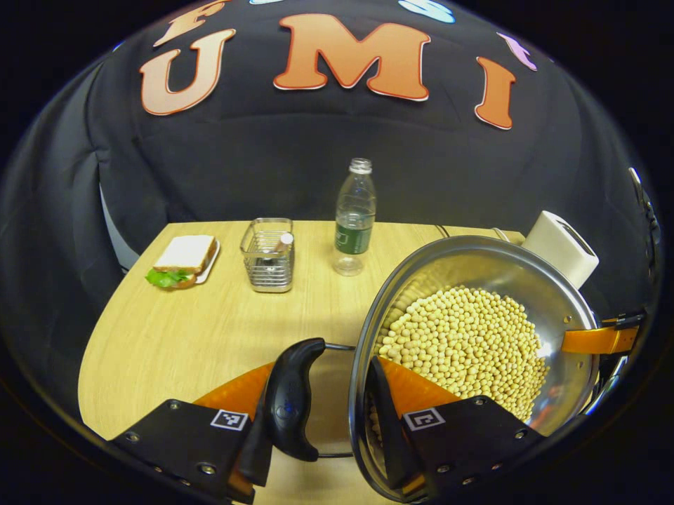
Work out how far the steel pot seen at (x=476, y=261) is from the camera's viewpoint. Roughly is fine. about 0.20 m
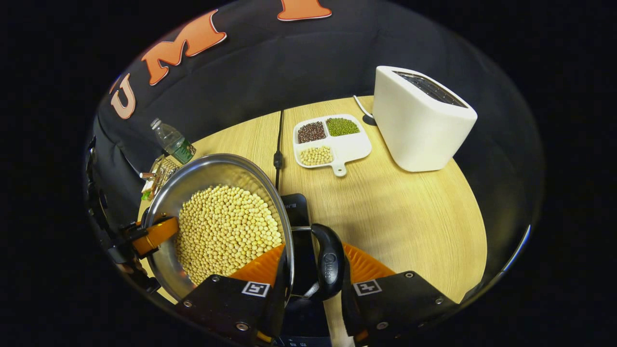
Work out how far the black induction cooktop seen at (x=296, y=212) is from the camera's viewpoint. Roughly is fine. about 0.20 m
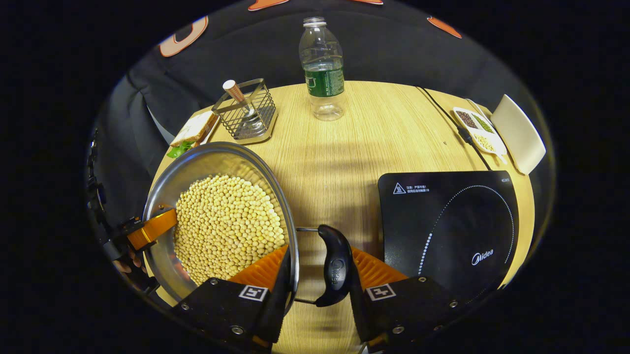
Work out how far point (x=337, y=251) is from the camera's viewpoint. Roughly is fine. about 0.11 m
